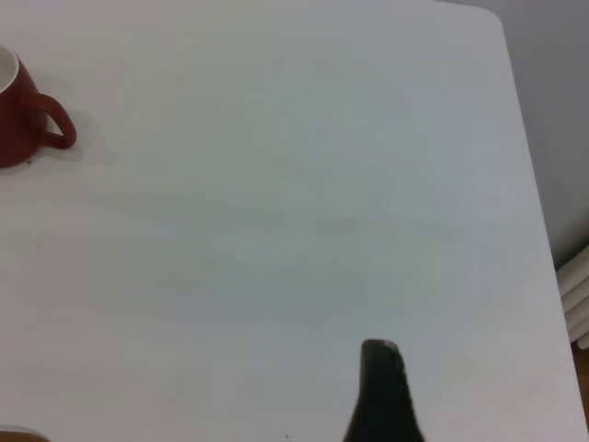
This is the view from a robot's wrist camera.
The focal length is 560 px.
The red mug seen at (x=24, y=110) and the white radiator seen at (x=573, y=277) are 1152 millimetres apart.
